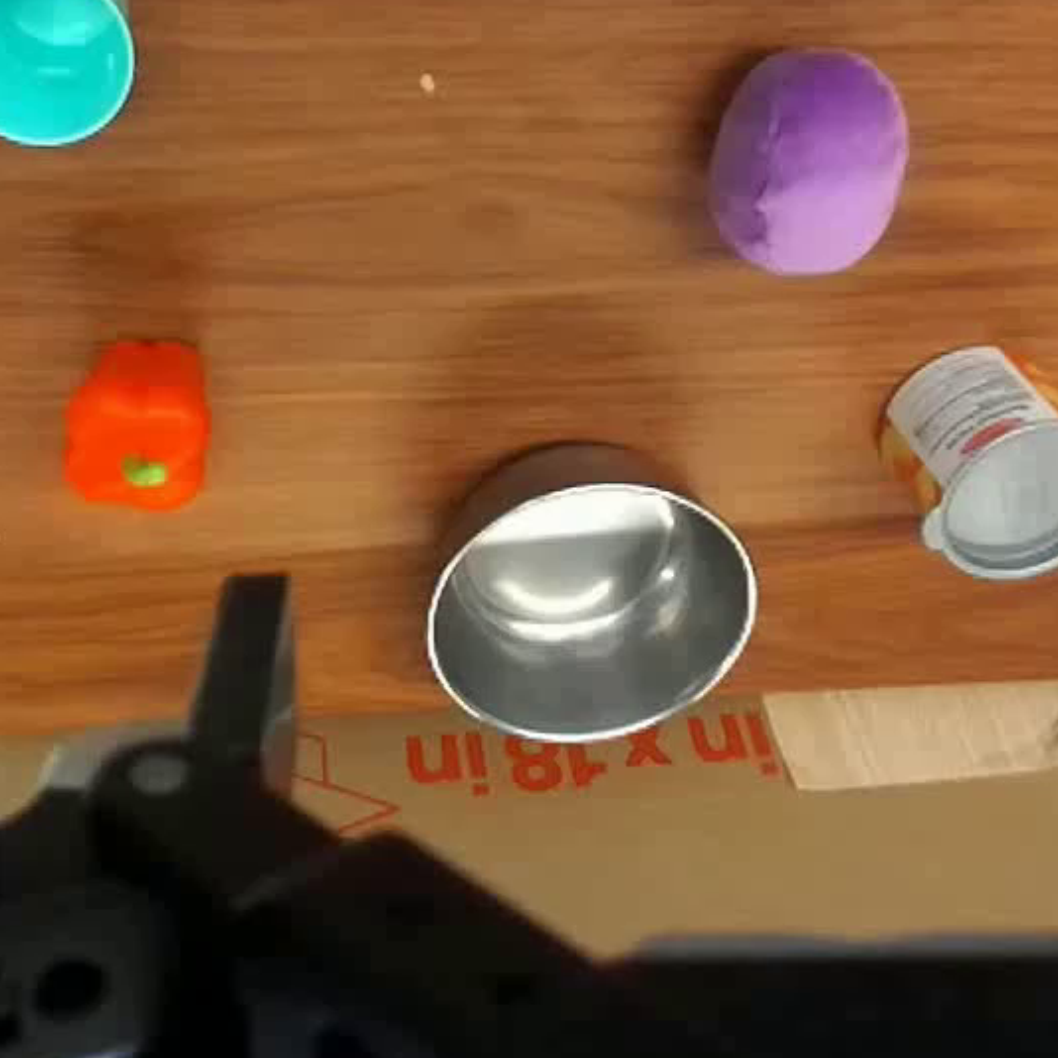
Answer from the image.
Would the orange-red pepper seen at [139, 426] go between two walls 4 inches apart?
Yes.
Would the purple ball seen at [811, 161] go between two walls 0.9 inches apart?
No.
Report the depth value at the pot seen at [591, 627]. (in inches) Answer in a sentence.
The pot seen at [591, 627] is at a depth of 23.5 inches.
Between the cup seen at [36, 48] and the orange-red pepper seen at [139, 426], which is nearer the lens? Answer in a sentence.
Comparing the orange-red pepper seen at [139, 426] with the cup seen at [36, 48], the nearer to the camera is the cup.
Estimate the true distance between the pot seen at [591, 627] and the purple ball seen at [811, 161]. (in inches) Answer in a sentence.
The actual distance between the pot seen at [591, 627] and the purple ball seen at [811, 161] is close to 9.6 inches.
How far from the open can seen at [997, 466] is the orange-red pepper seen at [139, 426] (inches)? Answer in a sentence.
The segment joining the orange-red pepper seen at [139, 426] and the open can seen at [997, 466] has a length of 11.7 inches.
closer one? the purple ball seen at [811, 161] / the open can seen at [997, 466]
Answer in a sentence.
Between the purple ball seen at [811, 161] and the open can seen at [997, 466], the lens is nearest to the purple ball.
